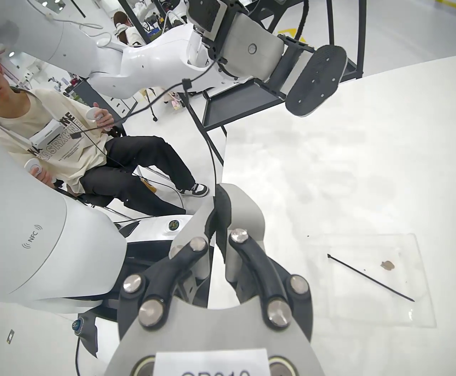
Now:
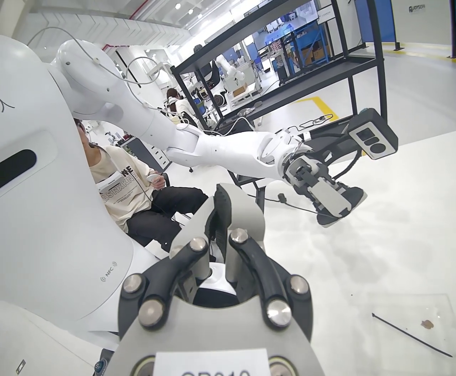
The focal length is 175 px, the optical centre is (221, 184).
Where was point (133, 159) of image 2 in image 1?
[73, 103]
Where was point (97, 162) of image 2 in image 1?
[27, 111]
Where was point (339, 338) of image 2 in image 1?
hidden
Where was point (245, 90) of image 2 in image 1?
hidden
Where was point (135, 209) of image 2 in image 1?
[87, 166]
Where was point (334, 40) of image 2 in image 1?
out of view
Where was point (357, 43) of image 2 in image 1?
out of view
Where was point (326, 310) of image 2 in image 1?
[281, 252]
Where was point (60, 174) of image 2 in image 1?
out of view
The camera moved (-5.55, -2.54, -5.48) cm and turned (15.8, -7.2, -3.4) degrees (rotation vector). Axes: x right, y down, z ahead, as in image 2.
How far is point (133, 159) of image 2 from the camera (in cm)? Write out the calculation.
In image 1: (73, 103)
Lens distortion: too large to triangulate
Estimated depth ~ 93.9 cm
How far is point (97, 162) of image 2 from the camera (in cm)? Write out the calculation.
In image 1: (27, 111)
Lens distortion: too large to triangulate
Estimated depth ~ 79.8 cm
